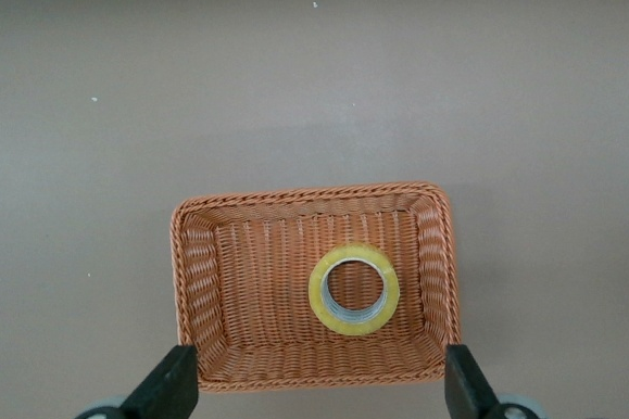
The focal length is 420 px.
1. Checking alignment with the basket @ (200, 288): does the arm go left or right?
Confirmed: left.
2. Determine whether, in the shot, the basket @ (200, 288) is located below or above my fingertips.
In the shot, the basket @ (200, 288) is above the fingertips.
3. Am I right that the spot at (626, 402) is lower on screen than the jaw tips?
Yes.
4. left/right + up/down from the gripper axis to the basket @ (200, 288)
Go 0.18 m left and 0.09 m down.
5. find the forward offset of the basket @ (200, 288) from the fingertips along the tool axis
The basket @ (200, 288): 0.37 m.
